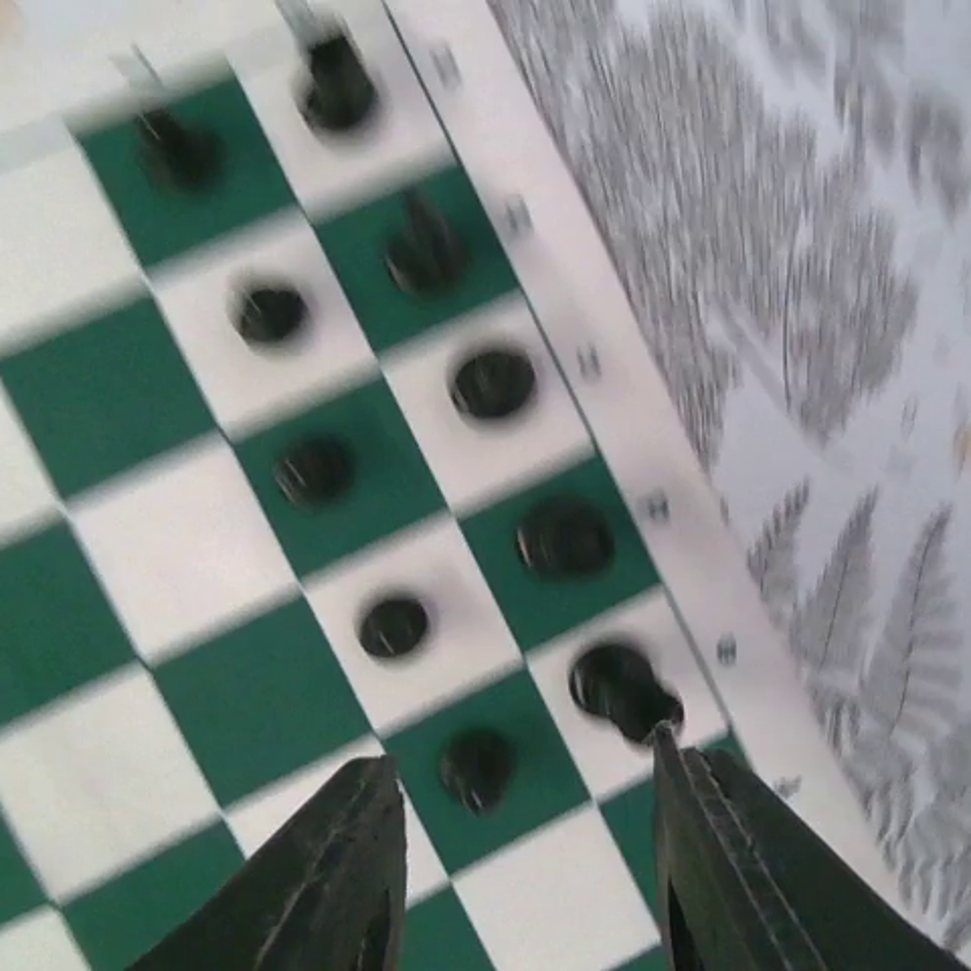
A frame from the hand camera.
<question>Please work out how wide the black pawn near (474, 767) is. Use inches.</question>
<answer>0.6</answer>
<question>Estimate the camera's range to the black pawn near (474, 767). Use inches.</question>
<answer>7.5</answer>
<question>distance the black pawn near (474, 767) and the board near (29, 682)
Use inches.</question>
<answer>3.8</answer>
